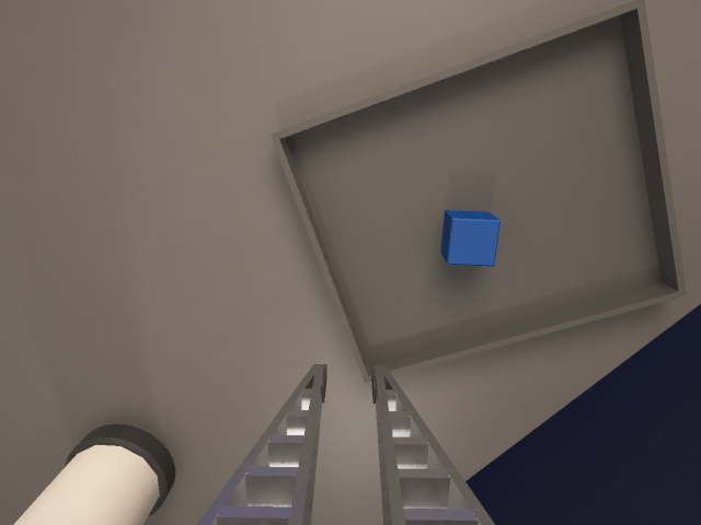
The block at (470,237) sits 28.6 cm from the camera.
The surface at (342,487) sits 39.2 cm from the camera.
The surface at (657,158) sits 27.9 cm from the camera.
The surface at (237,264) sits 33.5 cm from the camera.
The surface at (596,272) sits 32.0 cm from the camera.
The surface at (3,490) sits 41.3 cm from the camera.
